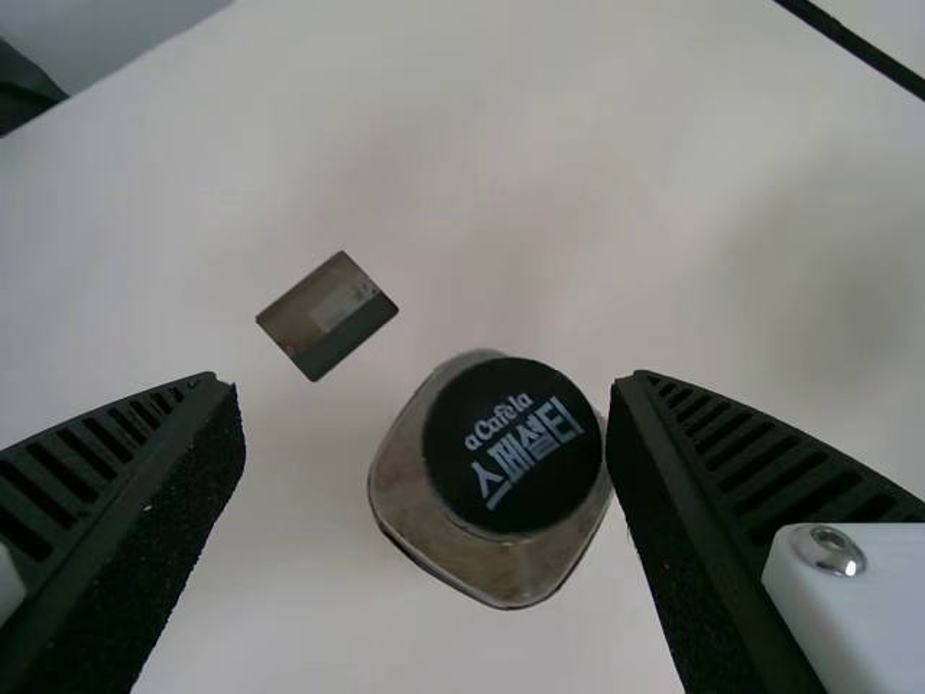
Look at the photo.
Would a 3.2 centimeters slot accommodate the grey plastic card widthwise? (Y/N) N
